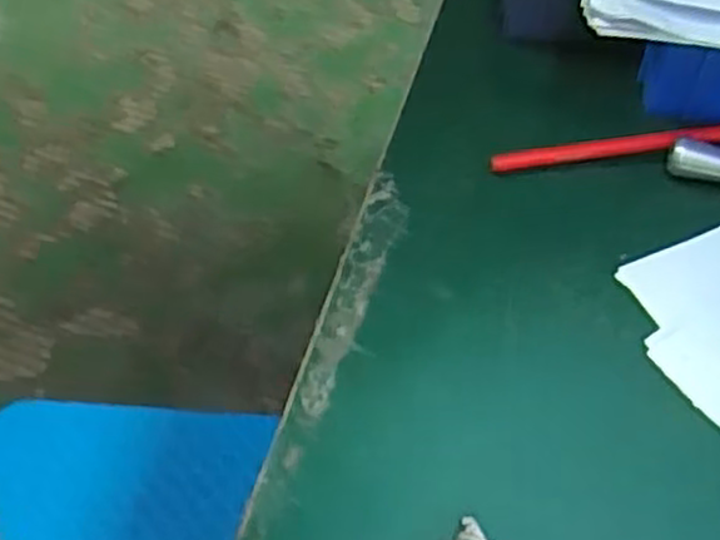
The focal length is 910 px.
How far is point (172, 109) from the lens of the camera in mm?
1598

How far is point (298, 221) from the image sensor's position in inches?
55.49

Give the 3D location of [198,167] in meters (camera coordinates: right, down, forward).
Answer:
(-0.265, -0.169, 1.501)

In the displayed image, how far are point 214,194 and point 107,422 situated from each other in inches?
31.24

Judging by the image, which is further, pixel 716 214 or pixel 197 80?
pixel 197 80

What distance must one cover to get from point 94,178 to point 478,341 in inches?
45.99

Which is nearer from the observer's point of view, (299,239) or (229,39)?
(299,239)

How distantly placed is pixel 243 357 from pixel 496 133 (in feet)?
2.75

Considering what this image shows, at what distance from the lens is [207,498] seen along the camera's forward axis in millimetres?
669

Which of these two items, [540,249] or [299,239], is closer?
[540,249]

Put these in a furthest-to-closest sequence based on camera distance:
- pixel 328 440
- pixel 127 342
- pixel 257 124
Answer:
pixel 257 124, pixel 127 342, pixel 328 440

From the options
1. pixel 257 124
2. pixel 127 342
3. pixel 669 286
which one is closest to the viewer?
pixel 669 286

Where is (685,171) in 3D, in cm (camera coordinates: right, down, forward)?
(17.9, -5.4, 49.5)

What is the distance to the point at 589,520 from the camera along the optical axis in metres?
0.40

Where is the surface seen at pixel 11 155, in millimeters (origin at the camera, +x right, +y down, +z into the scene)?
(-606, -199, 1598)

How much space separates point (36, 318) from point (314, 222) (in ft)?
1.39

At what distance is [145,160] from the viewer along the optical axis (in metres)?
1.52

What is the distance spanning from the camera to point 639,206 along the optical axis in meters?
0.49

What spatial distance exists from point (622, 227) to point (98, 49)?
1.44 m

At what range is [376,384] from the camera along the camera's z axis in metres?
0.44

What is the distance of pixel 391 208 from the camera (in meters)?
0.49

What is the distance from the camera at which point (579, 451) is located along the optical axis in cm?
41.5

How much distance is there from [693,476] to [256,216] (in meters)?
1.09
